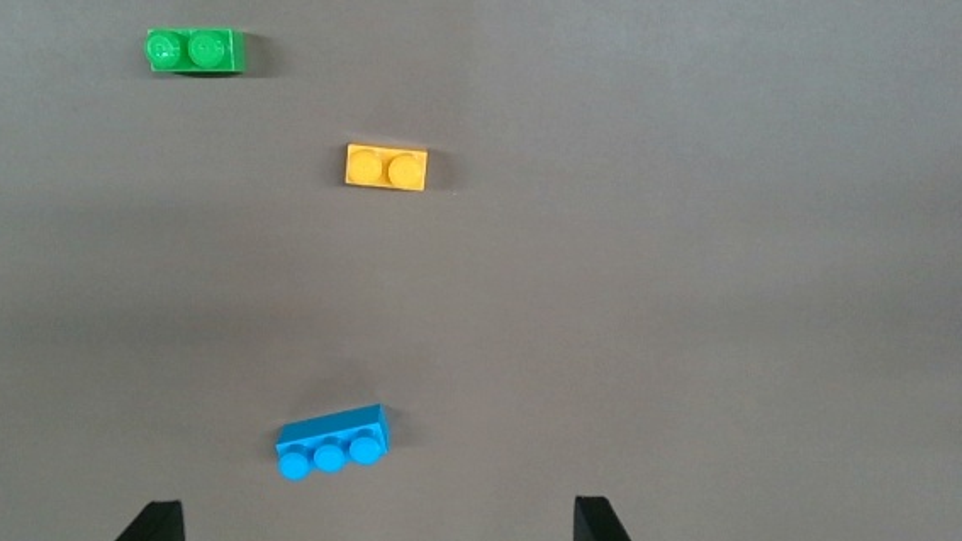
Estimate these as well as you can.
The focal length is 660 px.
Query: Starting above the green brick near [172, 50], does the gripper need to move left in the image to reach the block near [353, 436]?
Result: No
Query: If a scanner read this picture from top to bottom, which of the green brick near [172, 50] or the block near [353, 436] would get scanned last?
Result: The block
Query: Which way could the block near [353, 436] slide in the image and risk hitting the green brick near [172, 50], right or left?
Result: Left
